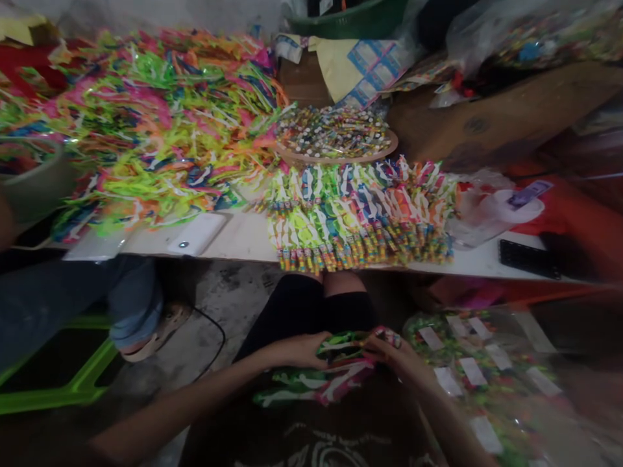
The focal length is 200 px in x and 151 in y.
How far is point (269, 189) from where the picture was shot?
58.8cm

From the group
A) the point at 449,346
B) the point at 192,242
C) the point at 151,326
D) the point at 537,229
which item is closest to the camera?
the point at 192,242

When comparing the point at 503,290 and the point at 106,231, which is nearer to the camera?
the point at 106,231

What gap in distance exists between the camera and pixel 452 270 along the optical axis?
0.449 m

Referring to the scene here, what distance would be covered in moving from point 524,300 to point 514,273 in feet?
1.439

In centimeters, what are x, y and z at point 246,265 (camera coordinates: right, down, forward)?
(-33.5, 21.4, 104.9)

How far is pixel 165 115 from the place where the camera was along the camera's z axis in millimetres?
574

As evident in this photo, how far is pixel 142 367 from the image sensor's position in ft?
2.543

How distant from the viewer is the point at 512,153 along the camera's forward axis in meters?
0.577

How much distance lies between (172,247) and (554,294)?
47.59 inches

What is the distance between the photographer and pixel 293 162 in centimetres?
59.4

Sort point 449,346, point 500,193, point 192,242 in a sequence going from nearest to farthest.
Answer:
point 500,193 → point 192,242 → point 449,346

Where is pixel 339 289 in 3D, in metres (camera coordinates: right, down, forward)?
(0.067, 0.183, 0.505)

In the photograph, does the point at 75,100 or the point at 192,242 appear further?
the point at 75,100

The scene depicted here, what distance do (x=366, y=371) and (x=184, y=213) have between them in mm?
630

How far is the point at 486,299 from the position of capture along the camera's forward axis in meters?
0.679

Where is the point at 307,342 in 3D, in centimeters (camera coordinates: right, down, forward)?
(-0.7, 23.7, 33.6)

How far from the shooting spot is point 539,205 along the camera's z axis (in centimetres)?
34.3

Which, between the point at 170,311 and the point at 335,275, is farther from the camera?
the point at 170,311

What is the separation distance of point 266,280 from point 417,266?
778mm

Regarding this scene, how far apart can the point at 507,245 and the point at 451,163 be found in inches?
13.42

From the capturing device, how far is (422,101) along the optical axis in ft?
1.861

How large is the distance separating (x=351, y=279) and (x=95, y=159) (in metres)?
1.002
